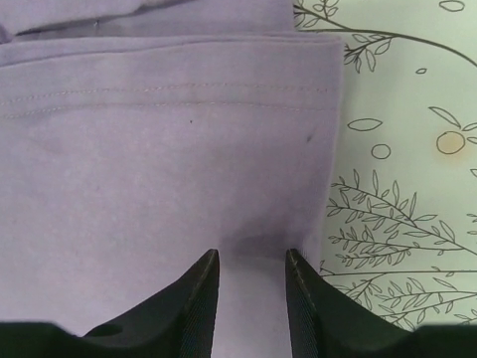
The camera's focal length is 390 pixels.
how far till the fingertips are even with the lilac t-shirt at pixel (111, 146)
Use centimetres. 4.1
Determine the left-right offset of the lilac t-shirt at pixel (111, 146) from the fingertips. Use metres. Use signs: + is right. -0.058
